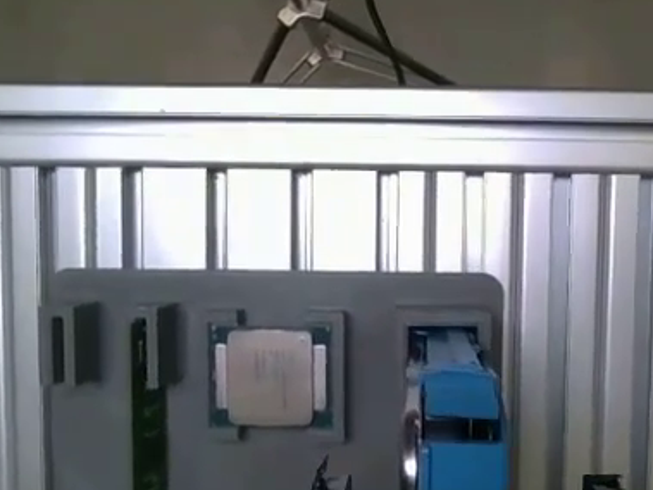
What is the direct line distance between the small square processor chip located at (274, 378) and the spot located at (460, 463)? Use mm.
Approx. 155mm.
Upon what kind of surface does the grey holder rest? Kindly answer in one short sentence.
It rests on a ribbed, silver metal surface.
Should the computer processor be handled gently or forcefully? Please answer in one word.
Gently
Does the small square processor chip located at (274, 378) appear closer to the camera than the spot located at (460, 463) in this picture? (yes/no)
No.
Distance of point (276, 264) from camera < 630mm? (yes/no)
Yes.
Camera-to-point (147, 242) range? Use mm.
Approx. 327mm.
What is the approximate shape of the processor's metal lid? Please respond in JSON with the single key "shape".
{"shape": "square"}
